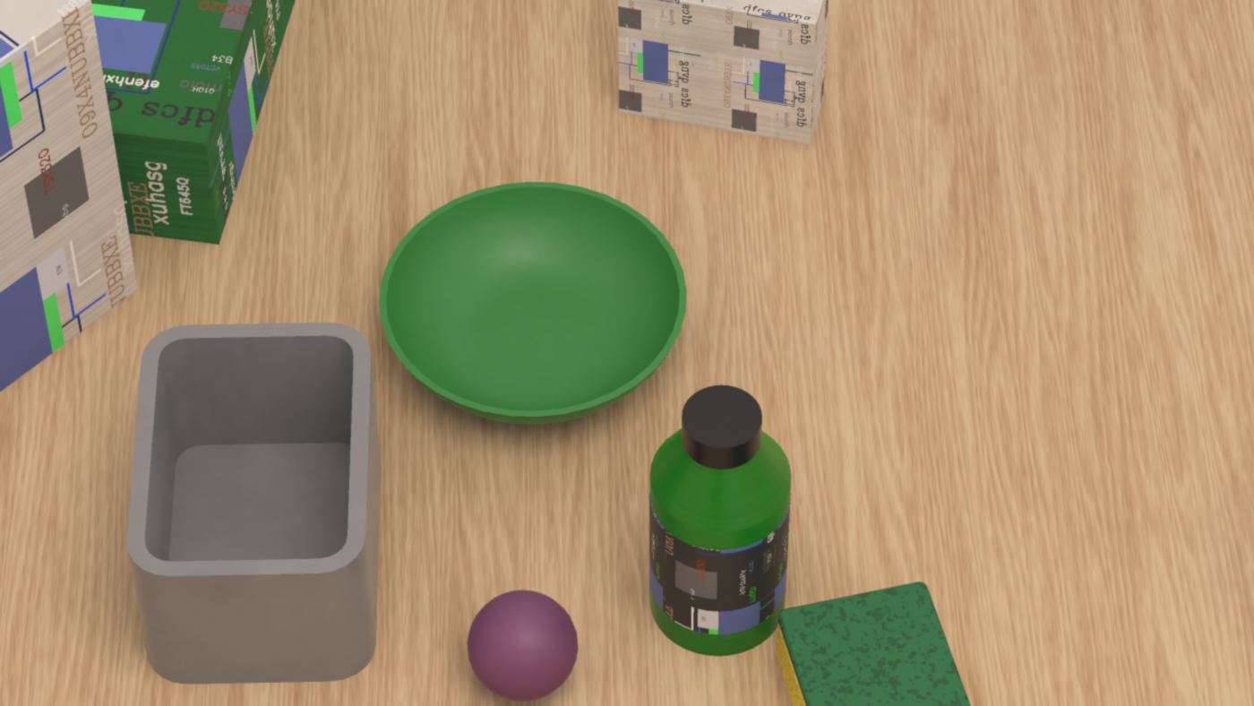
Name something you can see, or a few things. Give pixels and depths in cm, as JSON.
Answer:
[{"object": "bottle", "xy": [718, 526], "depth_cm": 140.1}, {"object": "ball", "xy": [522, 645], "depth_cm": 142.1}]

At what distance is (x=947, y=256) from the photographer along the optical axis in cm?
159.6

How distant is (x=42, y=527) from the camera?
1.506 metres

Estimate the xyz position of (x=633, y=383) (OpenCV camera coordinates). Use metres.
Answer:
(0.003, 0.012, 1.511)

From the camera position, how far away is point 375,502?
1.484 metres

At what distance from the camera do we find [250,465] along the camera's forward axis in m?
1.522

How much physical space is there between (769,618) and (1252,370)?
0.804 feet

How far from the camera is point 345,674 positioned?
145.6 centimetres

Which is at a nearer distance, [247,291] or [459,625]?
[459,625]

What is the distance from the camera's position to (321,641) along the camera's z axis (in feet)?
4.714

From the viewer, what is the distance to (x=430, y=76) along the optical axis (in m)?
1.664

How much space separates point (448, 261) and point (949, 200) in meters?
0.220

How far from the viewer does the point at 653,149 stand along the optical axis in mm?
1636

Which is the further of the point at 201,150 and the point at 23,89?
the point at 201,150

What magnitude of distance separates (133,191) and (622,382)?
0.227 m

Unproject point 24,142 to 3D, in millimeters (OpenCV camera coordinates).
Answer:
(-237, -83, 1469)

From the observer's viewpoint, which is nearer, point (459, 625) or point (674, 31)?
point (459, 625)

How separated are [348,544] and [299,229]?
23.5cm
